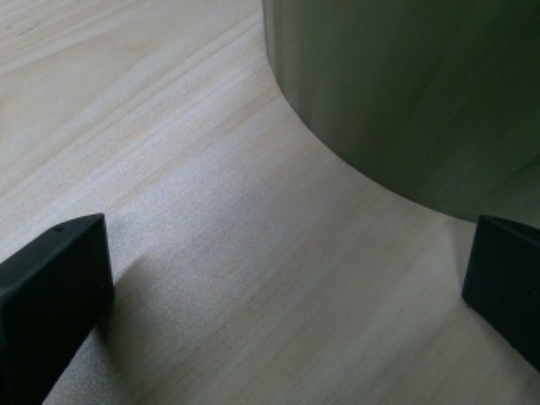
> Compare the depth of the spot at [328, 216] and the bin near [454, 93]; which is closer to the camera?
The bin near [454, 93]
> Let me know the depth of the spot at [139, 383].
3.4 inches
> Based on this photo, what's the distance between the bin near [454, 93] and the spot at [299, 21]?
1.7 inches
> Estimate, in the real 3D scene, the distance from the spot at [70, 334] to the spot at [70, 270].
0.5 inches
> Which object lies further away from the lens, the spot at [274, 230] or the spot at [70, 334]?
The spot at [274, 230]
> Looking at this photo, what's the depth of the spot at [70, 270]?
2.5 inches
